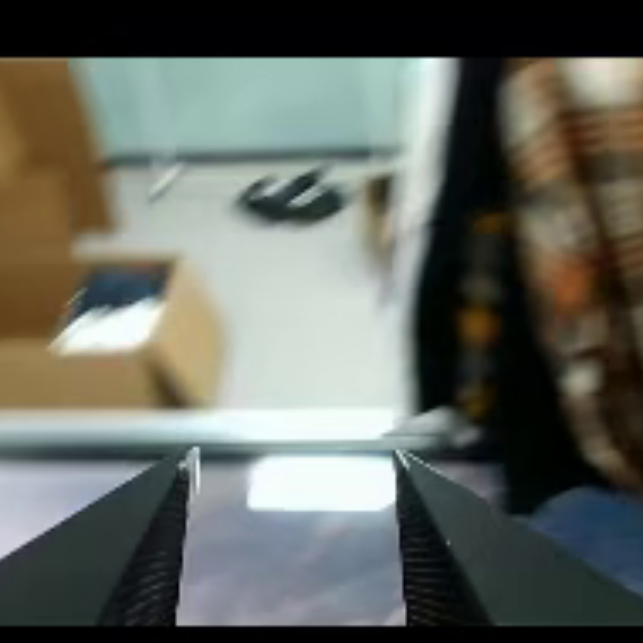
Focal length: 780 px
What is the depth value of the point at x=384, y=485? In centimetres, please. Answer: 115.1 centimetres
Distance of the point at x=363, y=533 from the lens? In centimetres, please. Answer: 104.4 centimetres
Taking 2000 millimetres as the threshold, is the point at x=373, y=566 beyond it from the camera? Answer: Nope
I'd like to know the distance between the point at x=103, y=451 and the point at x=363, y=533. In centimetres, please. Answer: 42.7 centimetres
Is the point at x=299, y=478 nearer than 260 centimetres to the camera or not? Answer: Yep
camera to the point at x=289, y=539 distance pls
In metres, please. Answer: 1.025 metres
